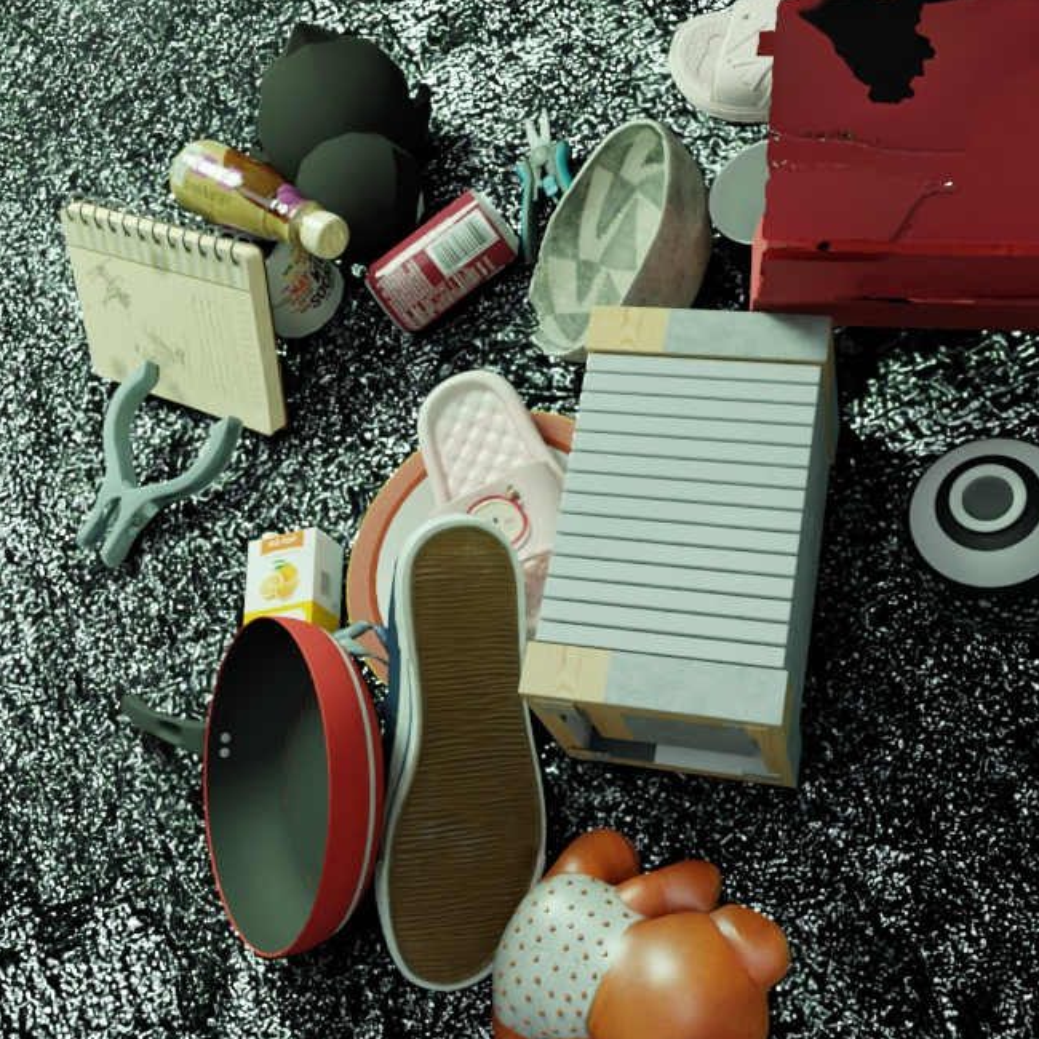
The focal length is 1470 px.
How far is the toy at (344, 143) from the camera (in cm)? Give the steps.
Edges: (346, 34), (346, 261)
True size across the line of sight ≈ 18.3 cm
Size in the image = 261 − 34 = 227 px
Depth = focal length × true size / size in the image = 1470 × 18.3 / 227 = 118.5 cm
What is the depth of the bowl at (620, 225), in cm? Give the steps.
Edges: (663, 124), (564, 360)
True size across the line of sight ≈ 18.1 cm
Size in the image = √((663 − 564)² + (360 − 124)²) = 256 px
Depth = focal length × true size / size in the image = 1470 × 18.1 / 256 = 103.9 cm
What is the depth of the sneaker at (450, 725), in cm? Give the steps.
Edges: (477, 518), (453, 991)
True size across the line of sight ≈ 30.3 cm
Size in the image = √((477 − 453)² + (991 − 518)²) = 474 px
Depth = focal length × true size / size in the image = 1470 × 30.3 / 474 = 94.0 cm
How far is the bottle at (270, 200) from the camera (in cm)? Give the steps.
Edges: (171, 161), (348, 242)
True size across the line of sight ≈ 14.9 cm
Size in the image = √((348 − 171)² + (242 − 161)²) = 195 px
Depth = focal length × true size / size in the image = 1470 × 14.9 / 195 = 112.3 cm
